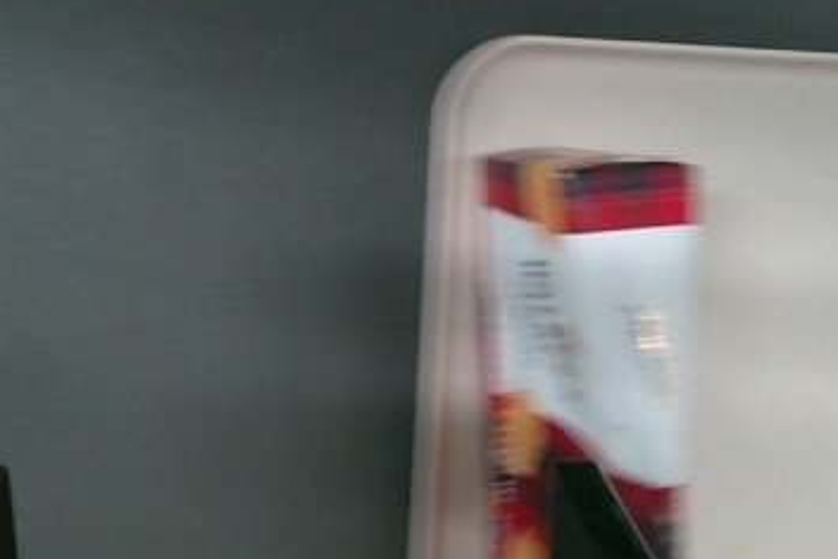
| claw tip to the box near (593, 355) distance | 4.9 in. |
